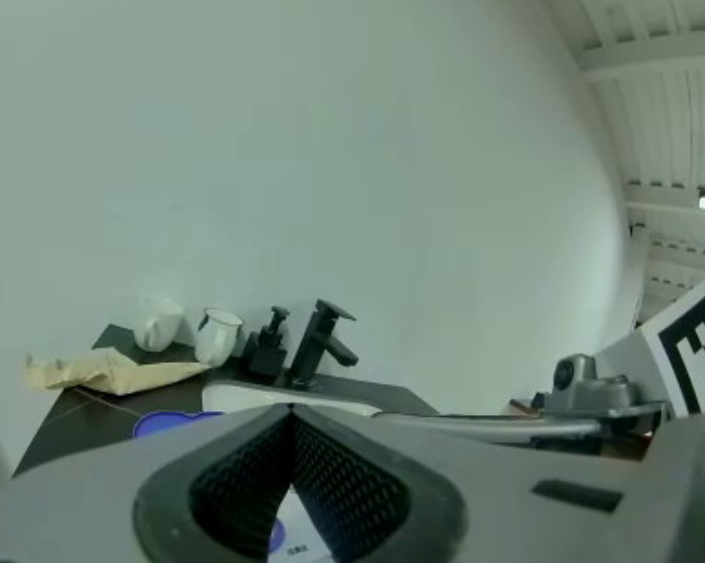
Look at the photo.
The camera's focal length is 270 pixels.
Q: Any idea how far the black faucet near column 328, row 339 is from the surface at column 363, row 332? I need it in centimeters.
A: 17 cm
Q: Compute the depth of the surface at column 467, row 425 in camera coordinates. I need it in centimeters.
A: 11 cm
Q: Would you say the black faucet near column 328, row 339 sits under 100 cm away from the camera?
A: Yep
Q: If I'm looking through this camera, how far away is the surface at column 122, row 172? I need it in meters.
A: 0.34 m
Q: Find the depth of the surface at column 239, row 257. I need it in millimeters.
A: 488 mm
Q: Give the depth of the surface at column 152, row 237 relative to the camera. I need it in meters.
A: 0.39 m
